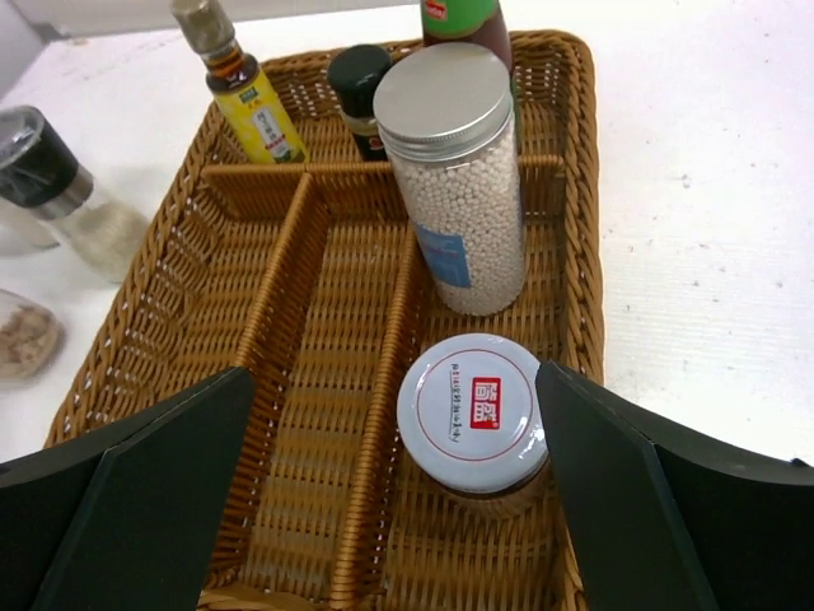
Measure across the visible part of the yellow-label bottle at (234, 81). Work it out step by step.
Physical size ~ 3.6 cm
Edge pixels: (213, 94), (260, 67)
Size in the image = sqrt((260 - 213)**2 + (94 - 67)**2) = 54 px
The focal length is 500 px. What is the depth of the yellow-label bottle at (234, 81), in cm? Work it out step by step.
Depth = focal length * physical size / size in the image = 500 * 3.6 / 54 = 33.3 cm
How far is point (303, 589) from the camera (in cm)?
26.4
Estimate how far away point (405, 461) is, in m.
0.283
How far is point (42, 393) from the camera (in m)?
0.377
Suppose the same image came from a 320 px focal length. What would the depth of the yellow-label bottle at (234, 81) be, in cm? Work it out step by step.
Depth = focal length * physical size / size in the image = 320 * 3.6 / 54 = 21.3 cm
